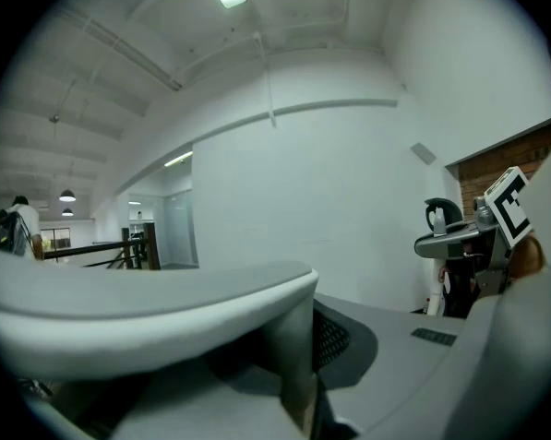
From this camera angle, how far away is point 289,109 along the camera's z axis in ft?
3.65

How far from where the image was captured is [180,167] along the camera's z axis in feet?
12.35

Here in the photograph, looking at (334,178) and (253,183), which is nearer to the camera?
(334,178)

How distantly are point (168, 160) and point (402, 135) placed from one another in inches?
112.11

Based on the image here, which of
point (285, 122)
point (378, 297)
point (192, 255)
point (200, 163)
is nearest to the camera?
point (378, 297)

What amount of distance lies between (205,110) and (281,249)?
1834 mm

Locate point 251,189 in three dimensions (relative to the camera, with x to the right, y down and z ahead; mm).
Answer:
(-219, -278, 1253)

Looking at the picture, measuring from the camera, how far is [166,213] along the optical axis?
4.25m

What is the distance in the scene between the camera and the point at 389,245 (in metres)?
0.93

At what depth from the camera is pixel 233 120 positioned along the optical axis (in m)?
1.24

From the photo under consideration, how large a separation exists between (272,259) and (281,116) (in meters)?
1.35

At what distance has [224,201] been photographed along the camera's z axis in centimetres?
133.4

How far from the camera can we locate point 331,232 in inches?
42.05

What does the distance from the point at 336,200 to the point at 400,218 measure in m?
0.57

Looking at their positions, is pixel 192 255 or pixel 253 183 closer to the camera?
pixel 253 183

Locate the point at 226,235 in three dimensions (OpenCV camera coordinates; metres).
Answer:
(-0.482, 0.153, 1.335)

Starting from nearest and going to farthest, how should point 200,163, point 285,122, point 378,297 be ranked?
point 378,297 < point 285,122 < point 200,163

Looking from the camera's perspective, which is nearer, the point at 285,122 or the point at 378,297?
the point at 378,297

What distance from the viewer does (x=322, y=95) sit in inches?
39.58

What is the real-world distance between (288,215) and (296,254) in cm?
33.7

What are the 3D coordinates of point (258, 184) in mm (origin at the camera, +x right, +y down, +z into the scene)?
(-150, -324, 1233)

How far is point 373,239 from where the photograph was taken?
0.97 metres

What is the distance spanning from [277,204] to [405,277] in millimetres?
1314
